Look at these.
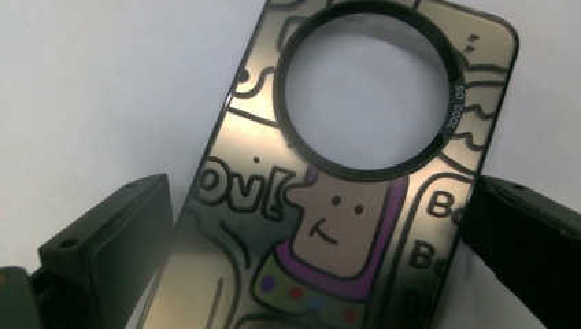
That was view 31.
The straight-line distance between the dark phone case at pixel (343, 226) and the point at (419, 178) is 27 mm.
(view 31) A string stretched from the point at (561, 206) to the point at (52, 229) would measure 146 mm.
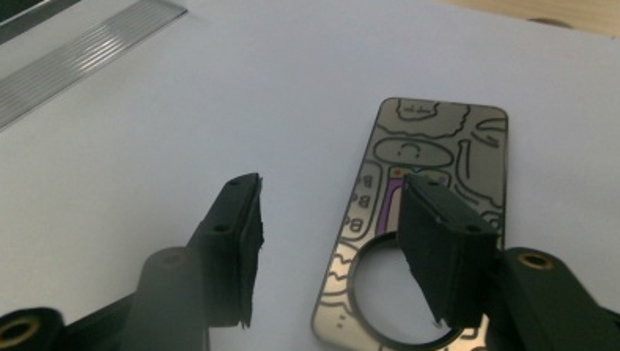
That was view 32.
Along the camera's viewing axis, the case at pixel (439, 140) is 208 mm out.
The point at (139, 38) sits 373 mm from the camera.
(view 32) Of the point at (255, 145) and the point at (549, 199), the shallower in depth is the point at (549, 199).
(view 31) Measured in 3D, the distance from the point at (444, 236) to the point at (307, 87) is 63 mm.
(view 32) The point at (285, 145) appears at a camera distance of 243 mm.
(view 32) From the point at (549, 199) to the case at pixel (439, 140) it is 65 mm.
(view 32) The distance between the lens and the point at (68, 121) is 305 mm.
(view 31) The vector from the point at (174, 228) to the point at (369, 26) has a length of 91 mm.
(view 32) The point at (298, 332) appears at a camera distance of 168 mm.
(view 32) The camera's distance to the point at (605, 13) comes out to 298 mm.
